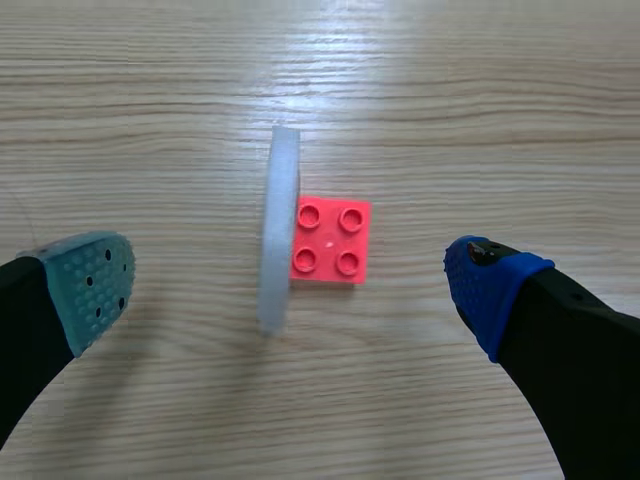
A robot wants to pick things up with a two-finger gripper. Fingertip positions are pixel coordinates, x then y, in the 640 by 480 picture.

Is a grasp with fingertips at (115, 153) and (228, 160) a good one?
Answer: No

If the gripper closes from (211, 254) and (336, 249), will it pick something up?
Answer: Yes

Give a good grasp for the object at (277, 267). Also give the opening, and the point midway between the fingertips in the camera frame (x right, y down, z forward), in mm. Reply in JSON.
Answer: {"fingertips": [[220, 238], [328, 242]], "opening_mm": 28, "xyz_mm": [-13, 1, 104]}

